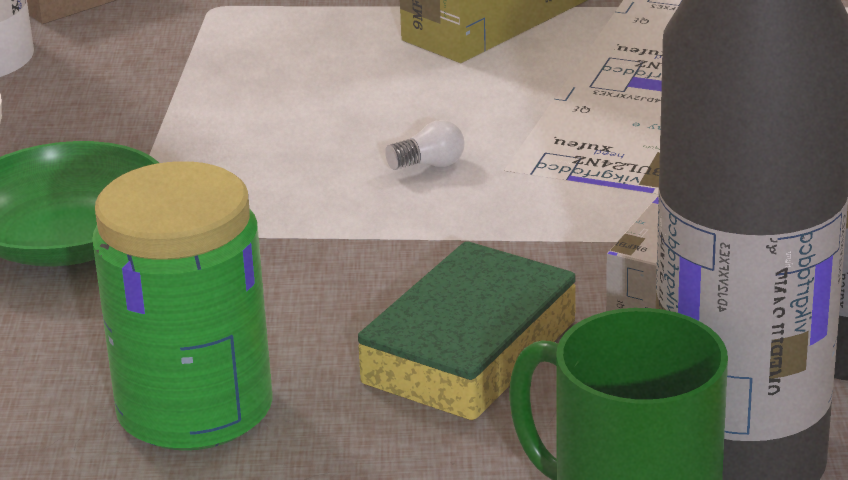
the spot at pixel (508, 299) camera distance	114 cm
the spot at pixel (653, 253) camera distance	110 cm
the mug @ (627, 426) camera distance	92 cm
the bulb @ (428, 147) camera distance	131 cm
the bowl @ (57, 198) camera distance	130 cm
